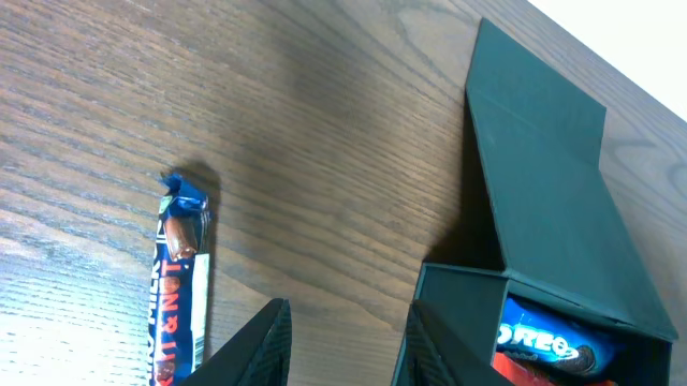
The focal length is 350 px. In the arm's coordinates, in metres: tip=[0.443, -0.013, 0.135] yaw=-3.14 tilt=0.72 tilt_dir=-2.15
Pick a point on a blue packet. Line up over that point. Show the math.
Blue packet: pixel (177, 305)
Where the gripper would land: (246, 270)
Error right in the image: about -0.040 m
Error up in the image: about -0.014 m
Image right, in the arm's axes = (cos(yaw), sin(yaw)) = (cos(-3.14), sin(-3.14)) = (-1.000, -0.002)
Image up, in the arm's axes = (-sin(yaw), cos(yaw)) = (0.002, -1.000)
Move = error right * image right + error up * image up = -0.040 * (-1.000, -0.002) + (-0.014) * (0.002, -1.000) = (0.040, 0.014) m
Goal = tip + move = (0.443, -0.013) + (0.040, 0.014) = (0.483, 0.001) m
Distance to move = sqrt(0.040^2 + 0.014^2) = 0.042 m
Lined up before the move (within 0.02 m)? 0.042 >= 0.02, so no
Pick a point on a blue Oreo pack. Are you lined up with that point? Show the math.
Blue Oreo pack: pixel (540, 338)
Where the gripper would land: (246, 270)
Error right in the image: about 0.213 m
Error up in the image: about -0.053 m
Image right, in the arm's axes = (cos(yaw), sin(yaw)) = (cos(-3.14), sin(-3.14)) = (-1.000, -0.002)
Image up, in the arm's axes = (-sin(yaw), cos(yaw)) = (0.002, -1.000)
Move = error right * image right + error up * image up = 0.213 * (-1.000, -0.002) + (-0.053) * (0.002, -1.000) = (-0.213, 0.053) m
Goal = tip + move = (0.443, -0.013) + (-0.213, 0.053) = (0.230, 0.040) m
Distance to move = sqrt((-0.213)^2 + 0.053^2) = 0.219 m
Lined up (within 0.02 m)? 0.219 >= 0.02, so no
